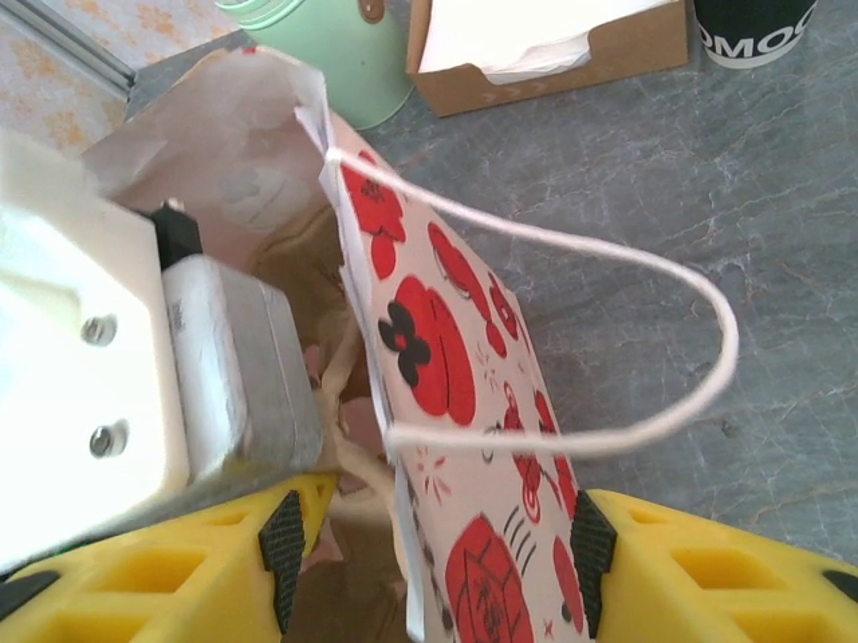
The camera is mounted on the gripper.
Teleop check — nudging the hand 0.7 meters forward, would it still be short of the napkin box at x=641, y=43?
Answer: No.
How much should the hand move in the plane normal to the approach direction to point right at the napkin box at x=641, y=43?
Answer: 0.143 meters right / 0.086 meters up.
